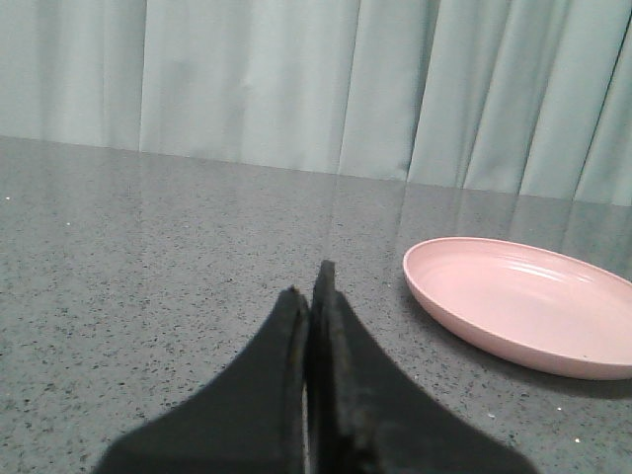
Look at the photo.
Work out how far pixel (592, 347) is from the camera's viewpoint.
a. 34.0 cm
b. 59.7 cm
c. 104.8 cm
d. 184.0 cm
a

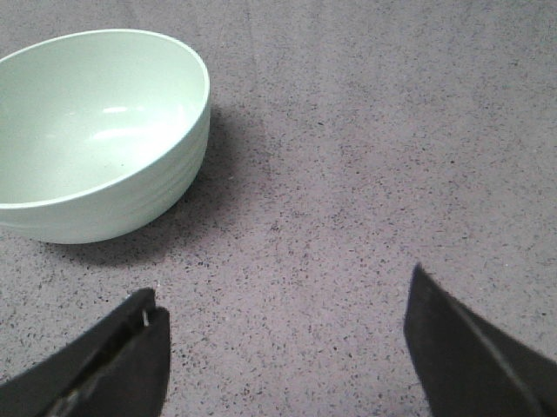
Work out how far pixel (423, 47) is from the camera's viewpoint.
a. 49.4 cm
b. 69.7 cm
a

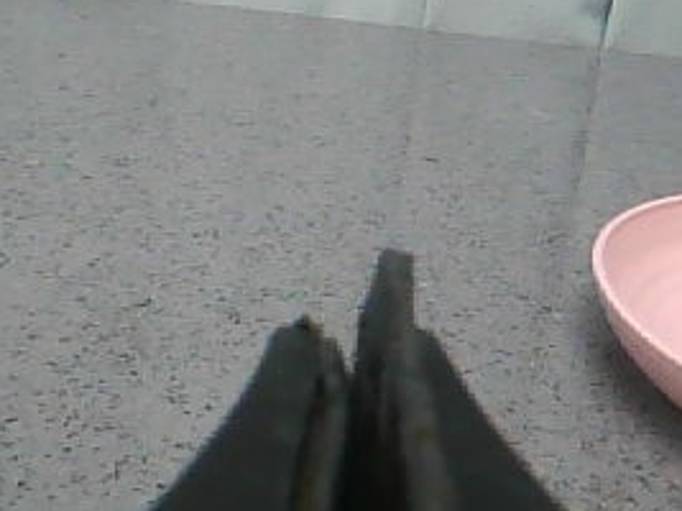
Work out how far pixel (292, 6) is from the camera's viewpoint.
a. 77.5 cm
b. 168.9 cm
a

